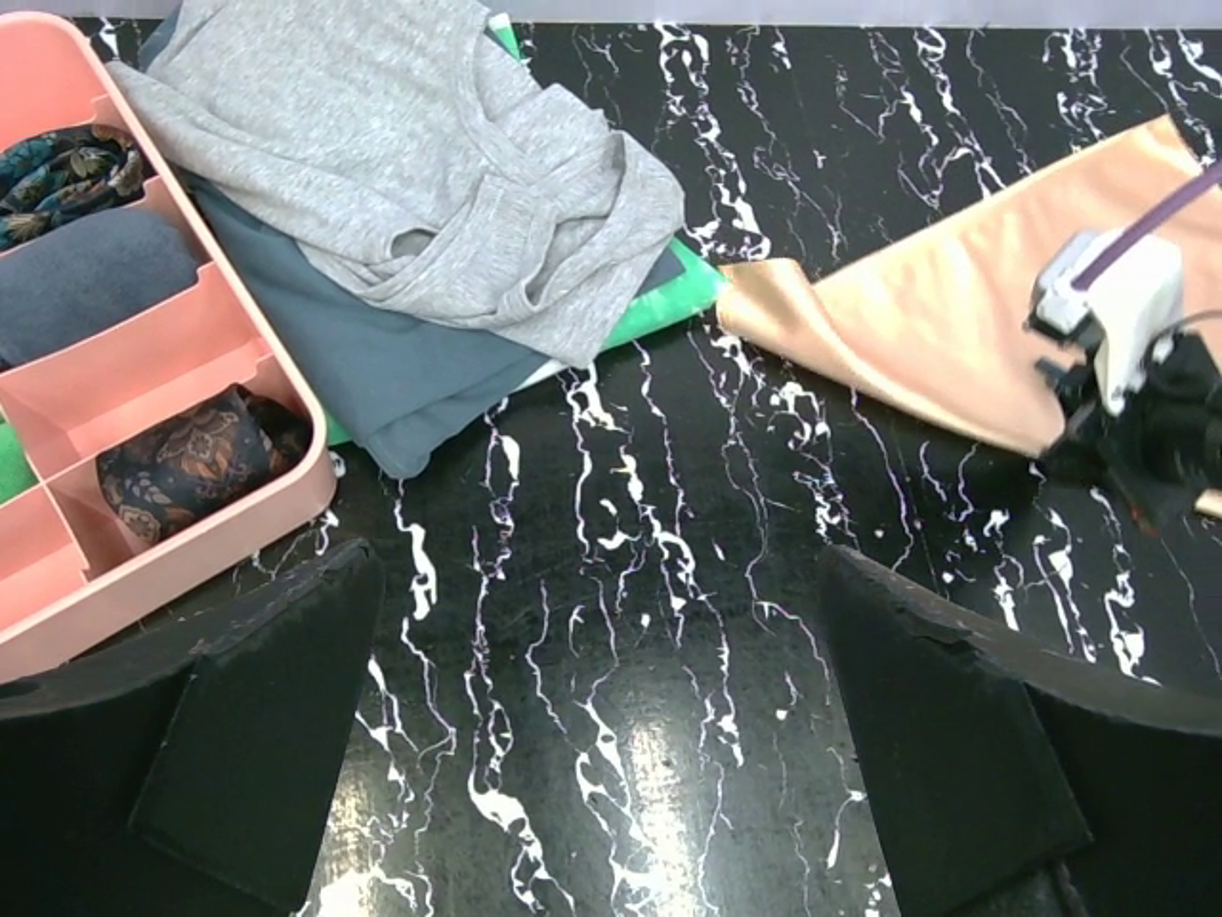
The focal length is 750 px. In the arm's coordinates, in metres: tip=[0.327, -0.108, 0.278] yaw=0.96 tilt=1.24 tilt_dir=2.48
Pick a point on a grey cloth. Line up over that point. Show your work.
Grey cloth: pixel (107, 266)
Going straight down, the gripper lands at: (534, 680)
Offset right in the image ~ -0.214 m
Offset up in the image ~ 0.173 m
Image right, in the arm's axes = (cos(yaw), sin(yaw)) = (cos(0.96), sin(0.96)) = (0.574, 0.819)
Image up, in the arm's axes = (-sin(yaw), cos(yaw)) = (-0.819, 0.574)
Move = offset right * image right + offset up * image up = -0.214 * (0.574, 0.819) + 0.173 * (-0.819, 0.574) = (-0.265, -0.076) m
Target = tip + move = (0.327, -0.108) + (-0.265, -0.076) = (0.062, -0.184) m
Length of the move = sqrt((-0.265)**2 + (-0.076)**2) = 0.276 m
Lined up before moving (within 0.02 m)? 0.276 >= 0.02, so no
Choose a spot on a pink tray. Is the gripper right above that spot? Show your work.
Pink tray: pixel (65, 428)
Going straight down, the gripper lands at: (534, 680)
Offset right in the image ~ -0.257 m
Offset up in the image ~ 0.121 m
Image right, in the arm's axes = (cos(yaw), sin(yaw)) = (cos(0.96), sin(0.96)) = (0.574, 0.819)
Image up, in the arm's axes = (-sin(yaw), cos(yaw)) = (-0.819, 0.574)
Move = offset right * image right + offset up * image up = -0.257 * (0.574, 0.819) + 0.121 * (-0.819, 0.574) = (-0.247, -0.141) m
Target = tip + move = (0.327, -0.108) + (-0.247, -0.141) = (0.080, -0.249) m
Length of the move = sqrt((-0.247)**2 + (-0.141)**2) = 0.284 m
Lined up (within 0.02 m)? 0.284 >= 0.02, so no
